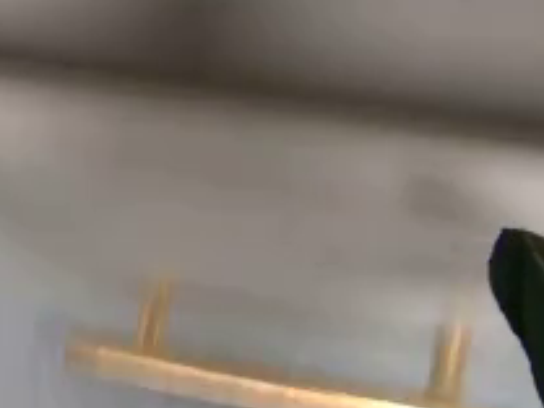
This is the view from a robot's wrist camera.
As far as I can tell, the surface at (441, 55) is 37.3 cm from the camera.
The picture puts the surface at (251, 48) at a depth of 37.6 cm.
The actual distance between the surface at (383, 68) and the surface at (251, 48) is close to 5.6 cm.
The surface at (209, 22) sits 37.8 cm from the camera.
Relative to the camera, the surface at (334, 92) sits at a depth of 37.2 cm.
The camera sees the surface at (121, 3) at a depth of 38.0 cm.
